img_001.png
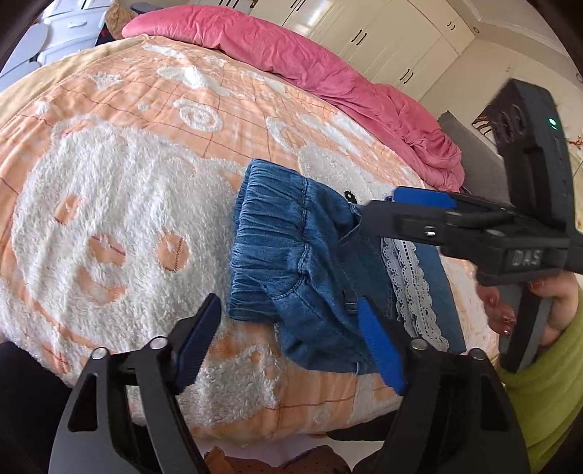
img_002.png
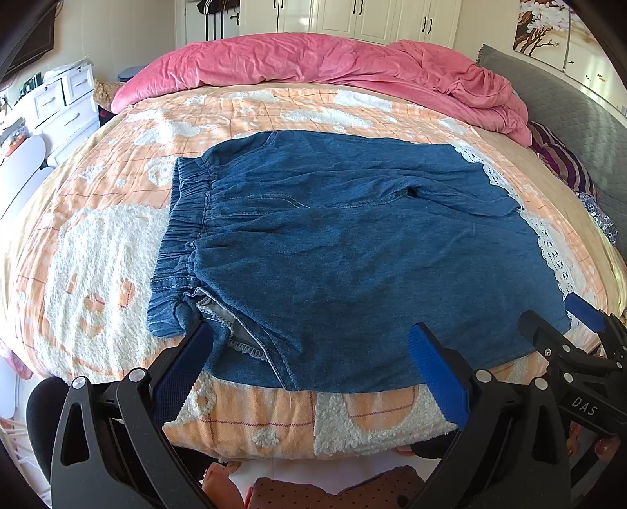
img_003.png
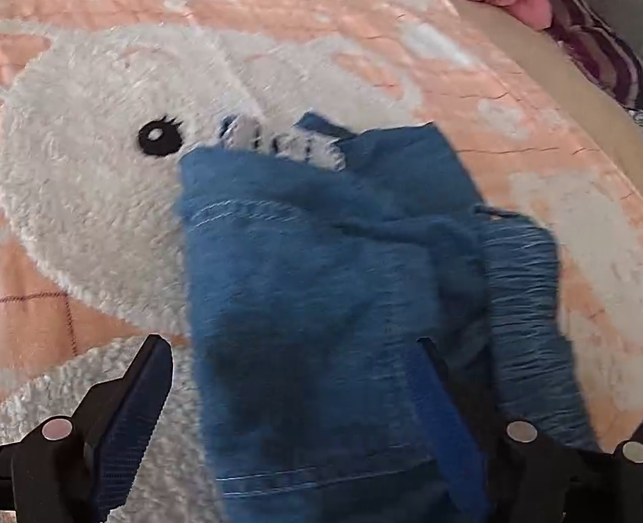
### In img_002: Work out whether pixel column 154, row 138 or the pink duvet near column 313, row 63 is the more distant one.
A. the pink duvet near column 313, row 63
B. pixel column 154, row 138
A

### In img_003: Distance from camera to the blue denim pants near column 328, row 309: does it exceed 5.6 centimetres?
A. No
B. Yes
B

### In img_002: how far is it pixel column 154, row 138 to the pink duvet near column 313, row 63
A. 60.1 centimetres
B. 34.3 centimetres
A

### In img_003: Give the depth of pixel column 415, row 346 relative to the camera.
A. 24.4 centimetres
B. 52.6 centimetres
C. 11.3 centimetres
C

